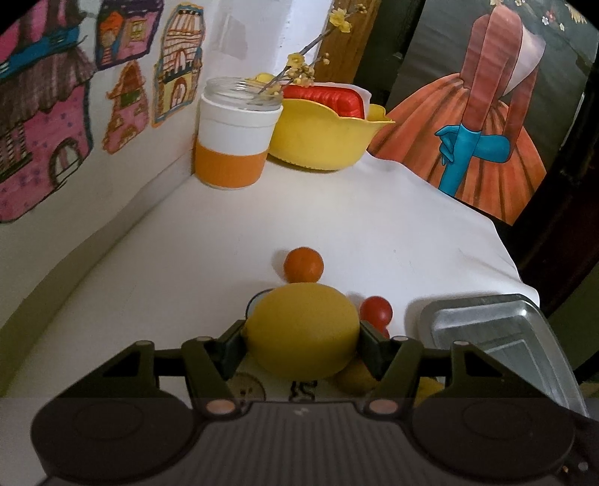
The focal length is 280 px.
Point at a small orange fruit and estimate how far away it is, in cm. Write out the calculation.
Pixel: (304, 265)
Opposite edges: (283, 265), (323, 264)
Span in pixels = sqrt((323 - 283)^2 + (265 - 264)^2) = 40 px
True span ≈ 3.0 cm
Depth = focal length * true span / span in pixels = 280 * 3.0 / 40 = 21.0 cm
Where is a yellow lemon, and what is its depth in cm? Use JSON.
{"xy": [302, 331], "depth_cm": 12.3}
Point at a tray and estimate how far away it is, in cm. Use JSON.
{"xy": [506, 326], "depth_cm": 23.3}
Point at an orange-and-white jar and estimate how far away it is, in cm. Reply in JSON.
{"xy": [238, 117], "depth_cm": 22.2}
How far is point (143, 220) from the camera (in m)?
0.213
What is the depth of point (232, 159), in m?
0.255
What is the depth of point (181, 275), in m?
0.188
